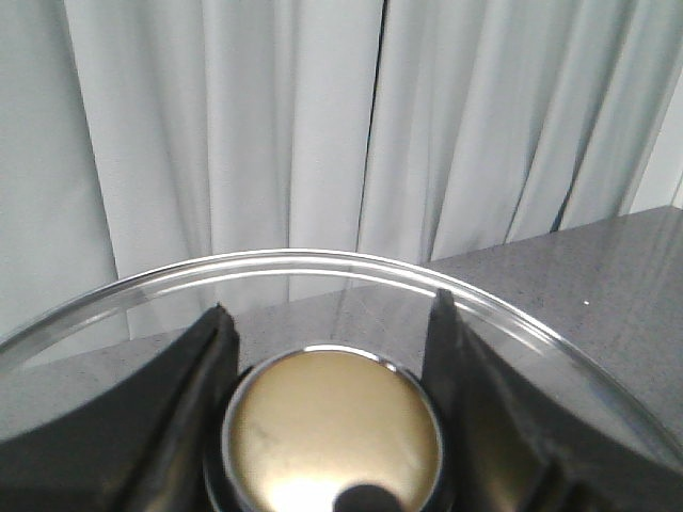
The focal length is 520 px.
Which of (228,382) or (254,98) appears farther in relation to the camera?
(254,98)

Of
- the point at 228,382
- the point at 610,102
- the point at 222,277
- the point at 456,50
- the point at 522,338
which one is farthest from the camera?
the point at 610,102

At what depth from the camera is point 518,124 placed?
68.9 cm

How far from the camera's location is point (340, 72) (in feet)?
1.76

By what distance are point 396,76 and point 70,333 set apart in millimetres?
469

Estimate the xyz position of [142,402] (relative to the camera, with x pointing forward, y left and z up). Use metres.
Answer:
(0.078, 0.030, -0.025)

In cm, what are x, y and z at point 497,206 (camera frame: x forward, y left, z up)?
(75.6, -22.4, 3.7)

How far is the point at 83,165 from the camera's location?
47.5 centimetres

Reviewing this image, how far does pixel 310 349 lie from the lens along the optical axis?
0.11 meters

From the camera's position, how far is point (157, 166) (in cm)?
49.6

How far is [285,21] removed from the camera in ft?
1.65

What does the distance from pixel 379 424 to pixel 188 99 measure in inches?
17.83

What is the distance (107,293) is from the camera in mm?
185

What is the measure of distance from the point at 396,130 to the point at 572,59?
0.26 m

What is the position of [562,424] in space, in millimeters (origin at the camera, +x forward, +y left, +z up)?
(77, -32, -28)

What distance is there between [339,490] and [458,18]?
0.58 m

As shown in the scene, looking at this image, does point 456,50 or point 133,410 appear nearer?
point 133,410

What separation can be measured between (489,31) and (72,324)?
21.90 inches

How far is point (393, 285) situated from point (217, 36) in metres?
0.33

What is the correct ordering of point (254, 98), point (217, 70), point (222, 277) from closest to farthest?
point (222, 277)
point (217, 70)
point (254, 98)

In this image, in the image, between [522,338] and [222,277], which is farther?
[222,277]

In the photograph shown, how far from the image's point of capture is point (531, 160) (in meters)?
0.74

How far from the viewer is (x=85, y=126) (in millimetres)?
463
